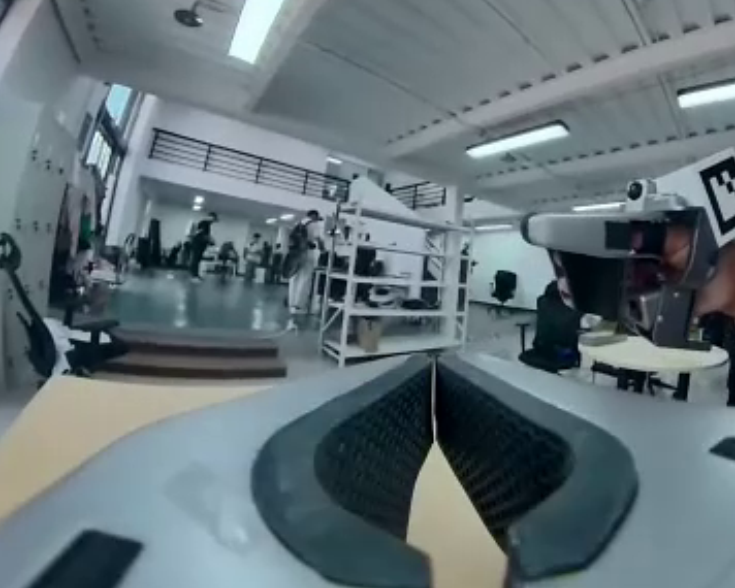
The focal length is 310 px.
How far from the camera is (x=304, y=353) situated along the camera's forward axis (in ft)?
12.396

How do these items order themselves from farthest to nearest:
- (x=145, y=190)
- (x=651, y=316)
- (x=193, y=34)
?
(x=145, y=190)
(x=193, y=34)
(x=651, y=316)

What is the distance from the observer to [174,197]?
198.78 inches

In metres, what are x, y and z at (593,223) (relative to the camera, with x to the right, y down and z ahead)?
(0.160, -0.043, 0.183)

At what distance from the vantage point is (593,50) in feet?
4.590

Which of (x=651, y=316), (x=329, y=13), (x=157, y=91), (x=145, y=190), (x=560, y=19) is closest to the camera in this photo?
(x=651, y=316)

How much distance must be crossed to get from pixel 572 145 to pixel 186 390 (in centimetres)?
412.2

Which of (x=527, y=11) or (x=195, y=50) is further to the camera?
(x=195, y=50)

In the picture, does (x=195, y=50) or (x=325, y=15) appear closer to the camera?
(x=325, y=15)

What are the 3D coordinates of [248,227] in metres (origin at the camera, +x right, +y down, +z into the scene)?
(-2.036, -1.045, 5.220)

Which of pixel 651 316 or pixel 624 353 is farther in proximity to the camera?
pixel 624 353

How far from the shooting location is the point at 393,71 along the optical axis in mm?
2225

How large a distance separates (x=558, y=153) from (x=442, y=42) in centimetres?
243.6

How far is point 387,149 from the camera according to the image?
3869mm

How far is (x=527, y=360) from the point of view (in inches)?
110.23

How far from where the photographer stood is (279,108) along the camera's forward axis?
319.3 cm

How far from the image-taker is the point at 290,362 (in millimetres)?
3489

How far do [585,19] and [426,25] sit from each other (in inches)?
43.56

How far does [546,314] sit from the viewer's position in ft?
9.491

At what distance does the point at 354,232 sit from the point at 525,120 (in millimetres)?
2223

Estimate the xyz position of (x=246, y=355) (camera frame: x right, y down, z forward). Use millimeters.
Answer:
(-1207, 645, 3234)

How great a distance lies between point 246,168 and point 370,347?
11.431 ft

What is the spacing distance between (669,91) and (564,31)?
1.283 metres
